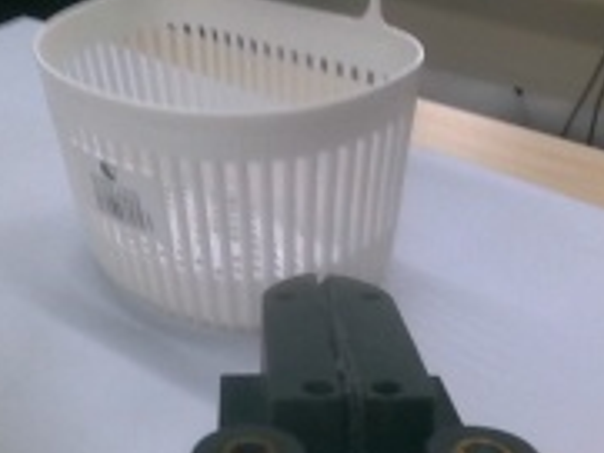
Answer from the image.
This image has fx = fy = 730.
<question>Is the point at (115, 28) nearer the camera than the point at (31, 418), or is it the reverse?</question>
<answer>point at (31, 418)</answer>
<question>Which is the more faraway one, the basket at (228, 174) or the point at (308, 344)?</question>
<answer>basket at (228, 174)</answer>
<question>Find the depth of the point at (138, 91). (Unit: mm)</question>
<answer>365</answer>
